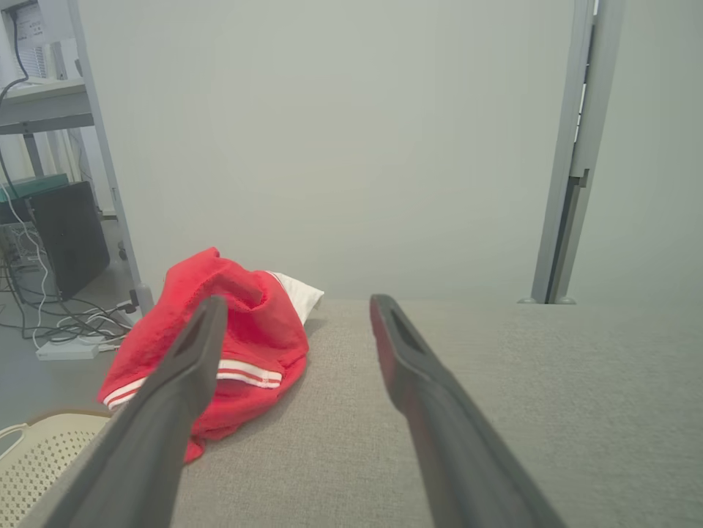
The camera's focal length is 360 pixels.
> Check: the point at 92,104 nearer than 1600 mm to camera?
Yes.
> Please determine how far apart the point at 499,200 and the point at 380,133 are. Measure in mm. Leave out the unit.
271
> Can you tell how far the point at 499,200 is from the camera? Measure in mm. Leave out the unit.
756
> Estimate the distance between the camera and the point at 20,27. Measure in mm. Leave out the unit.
928
